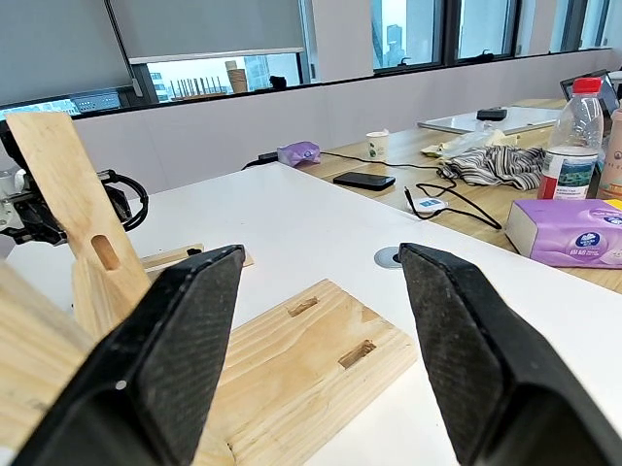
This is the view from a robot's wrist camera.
Input: Give me the depth of the seat board @ 301,374. I need it in m.
Output: about 0.249 m
Input: What's the camera depth reading for the spot at pixel 422,237 in m?
Output: about 0.495 m
Input: Work out whether the spot at pixel 260,332 or the spot at pixel 607,182 is the more distant one.
Output: the spot at pixel 607,182
Input: quick q: the spot at pixel 104,192 farther from cam than the spot at pixel 598,297? Answer yes or no.
Output: no
